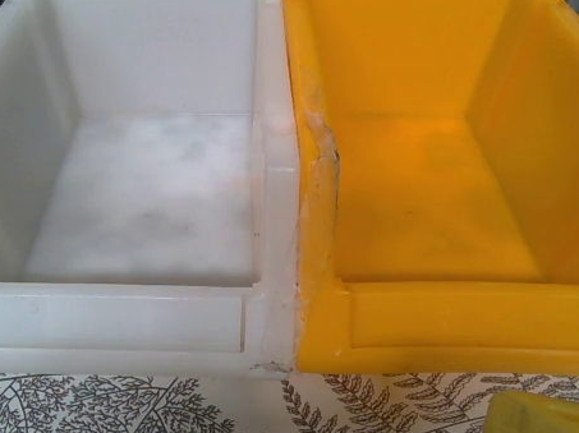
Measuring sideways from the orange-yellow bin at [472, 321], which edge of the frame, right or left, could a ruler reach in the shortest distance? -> right
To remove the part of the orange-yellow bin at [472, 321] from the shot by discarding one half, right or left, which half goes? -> right
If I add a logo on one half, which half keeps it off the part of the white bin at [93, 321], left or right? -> right
